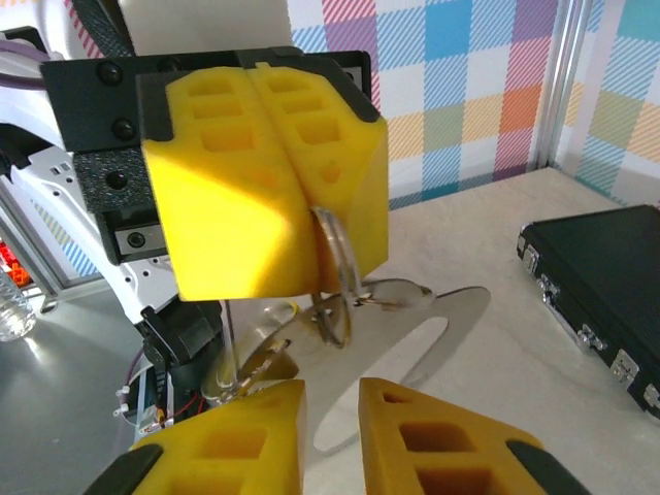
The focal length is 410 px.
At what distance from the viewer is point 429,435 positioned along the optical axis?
0.238 ft

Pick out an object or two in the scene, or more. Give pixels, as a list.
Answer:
- thin metal ring (344,254)
- keys (398,295)

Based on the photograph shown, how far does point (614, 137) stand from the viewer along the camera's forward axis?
73.8 cm

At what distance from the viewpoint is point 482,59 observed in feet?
2.43

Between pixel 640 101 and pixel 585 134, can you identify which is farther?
pixel 585 134

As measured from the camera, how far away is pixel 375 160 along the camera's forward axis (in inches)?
3.02

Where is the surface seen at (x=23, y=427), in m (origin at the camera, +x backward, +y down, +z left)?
(-0.510, 0.226, 0.383)

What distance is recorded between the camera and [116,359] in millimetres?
582

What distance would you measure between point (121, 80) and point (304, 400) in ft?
0.33

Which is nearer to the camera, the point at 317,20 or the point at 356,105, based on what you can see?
the point at 356,105

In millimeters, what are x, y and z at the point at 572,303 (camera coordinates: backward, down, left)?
(-504, 68, -310)

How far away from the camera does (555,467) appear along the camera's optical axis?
57 mm

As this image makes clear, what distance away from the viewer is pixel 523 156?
0.90 meters

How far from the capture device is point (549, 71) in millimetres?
795

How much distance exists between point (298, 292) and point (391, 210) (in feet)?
2.47

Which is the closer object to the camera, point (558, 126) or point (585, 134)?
point (585, 134)

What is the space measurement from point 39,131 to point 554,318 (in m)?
0.61

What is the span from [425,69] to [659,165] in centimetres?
42.3
